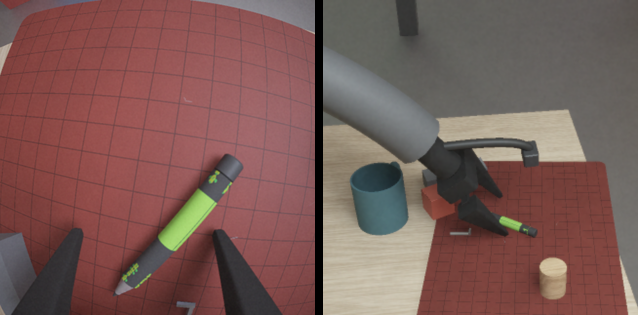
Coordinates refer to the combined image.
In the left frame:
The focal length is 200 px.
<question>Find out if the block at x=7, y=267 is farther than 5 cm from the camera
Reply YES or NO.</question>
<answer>YES.</answer>
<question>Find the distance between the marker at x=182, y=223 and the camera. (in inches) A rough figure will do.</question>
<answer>The marker at x=182, y=223 has a depth from the camera of 4 in.</answer>
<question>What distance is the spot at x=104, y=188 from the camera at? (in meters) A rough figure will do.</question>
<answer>In camera coordinates, the spot at x=104, y=188 has a depth of 0.12 m.</answer>
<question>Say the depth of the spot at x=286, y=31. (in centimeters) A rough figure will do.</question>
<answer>From the viewpoint of this photo, the spot at x=286, y=31 is 11 cm away.</answer>
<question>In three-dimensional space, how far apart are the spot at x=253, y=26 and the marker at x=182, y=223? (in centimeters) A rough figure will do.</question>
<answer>Taking depth into account, the spot at x=253, y=26 and the marker at x=182, y=223 are 15 cm apart.</answer>
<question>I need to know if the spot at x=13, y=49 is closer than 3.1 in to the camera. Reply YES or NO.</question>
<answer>NO.</answer>
